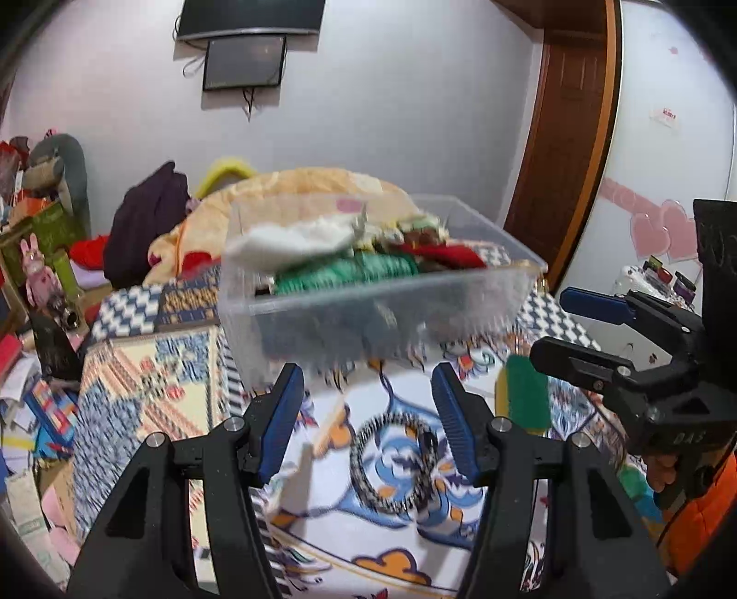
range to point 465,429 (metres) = 0.08
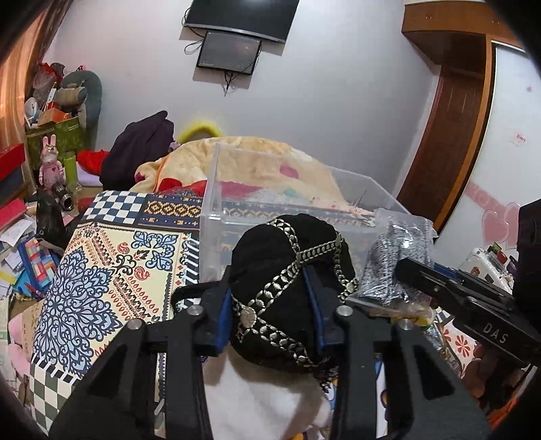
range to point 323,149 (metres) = 1.72
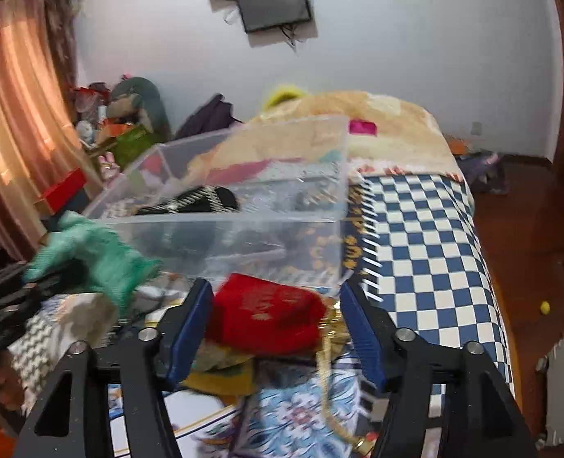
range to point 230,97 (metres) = 1.50
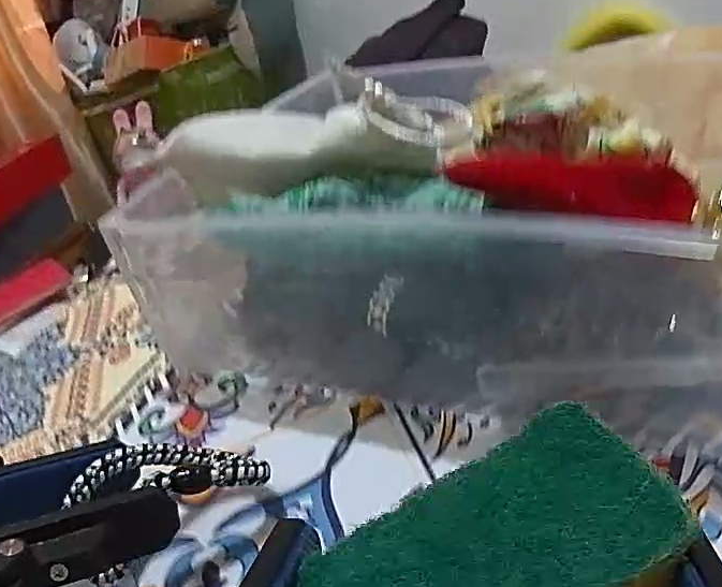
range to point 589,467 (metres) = 0.10
